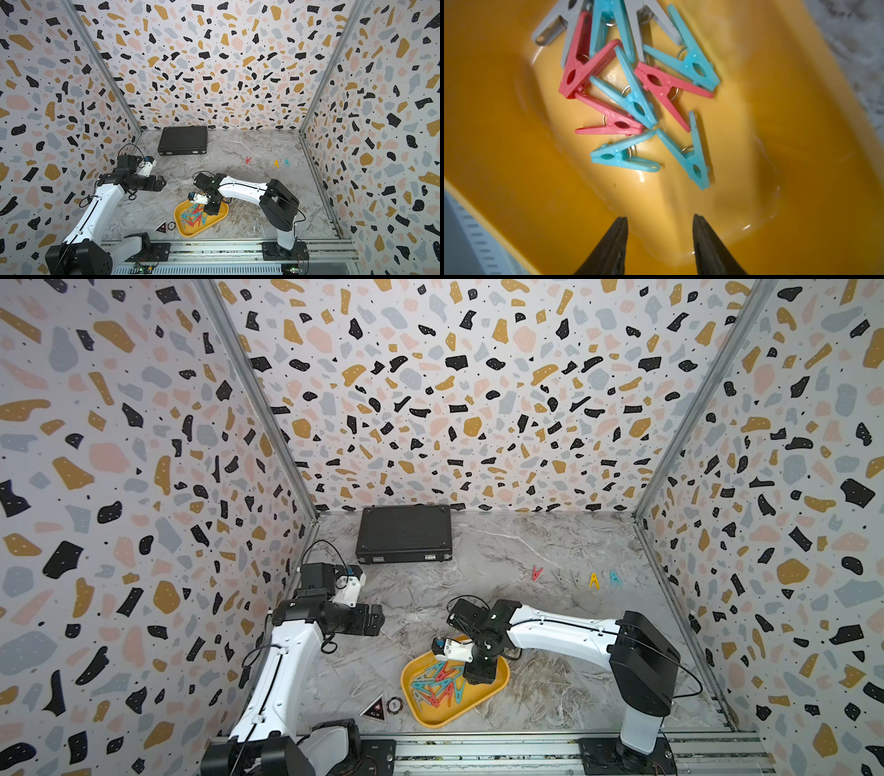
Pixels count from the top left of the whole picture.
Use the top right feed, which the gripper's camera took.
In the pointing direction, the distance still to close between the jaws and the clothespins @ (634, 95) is 1.8 inches.
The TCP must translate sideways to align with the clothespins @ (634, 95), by 0.8 inches left.
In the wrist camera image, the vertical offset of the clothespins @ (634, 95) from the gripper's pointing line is 2.5 inches up.
